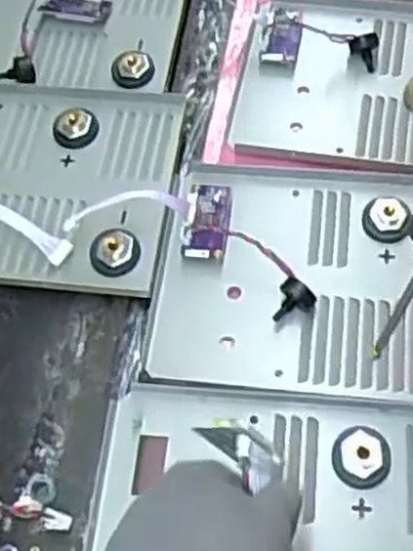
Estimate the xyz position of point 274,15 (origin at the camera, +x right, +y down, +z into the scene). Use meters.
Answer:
(0.062, -0.235, 0.669)

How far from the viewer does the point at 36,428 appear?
560 millimetres

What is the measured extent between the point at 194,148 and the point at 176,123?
26 mm

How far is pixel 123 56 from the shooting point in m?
0.66

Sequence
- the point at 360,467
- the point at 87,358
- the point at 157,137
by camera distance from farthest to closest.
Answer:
the point at 157,137 > the point at 87,358 > the point at 360,467

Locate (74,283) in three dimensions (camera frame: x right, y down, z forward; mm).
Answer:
(-97, 5, 576)

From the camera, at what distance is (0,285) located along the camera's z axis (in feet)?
1.94

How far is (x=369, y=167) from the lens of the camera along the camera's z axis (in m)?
0.61

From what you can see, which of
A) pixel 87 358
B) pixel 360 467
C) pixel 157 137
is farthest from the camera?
pixel 157 137

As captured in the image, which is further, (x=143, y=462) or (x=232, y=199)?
(x=232, y=199)

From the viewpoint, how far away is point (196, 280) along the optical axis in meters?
0.58

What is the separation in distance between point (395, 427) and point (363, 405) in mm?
25

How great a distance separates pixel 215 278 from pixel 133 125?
0.16m

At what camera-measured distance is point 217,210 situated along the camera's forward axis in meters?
0.60

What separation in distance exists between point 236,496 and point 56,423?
0.21 m

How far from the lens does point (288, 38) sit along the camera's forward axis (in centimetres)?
66.4

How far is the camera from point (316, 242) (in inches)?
23.45

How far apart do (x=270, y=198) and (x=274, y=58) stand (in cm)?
14.1

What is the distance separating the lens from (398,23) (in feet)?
2.24

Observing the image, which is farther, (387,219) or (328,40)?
(328,40)

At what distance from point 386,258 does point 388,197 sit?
4.8cm

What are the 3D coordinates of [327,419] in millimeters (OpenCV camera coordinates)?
(83, 97, 535)

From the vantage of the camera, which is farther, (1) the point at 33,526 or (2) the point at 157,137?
(2) the point at 157,137
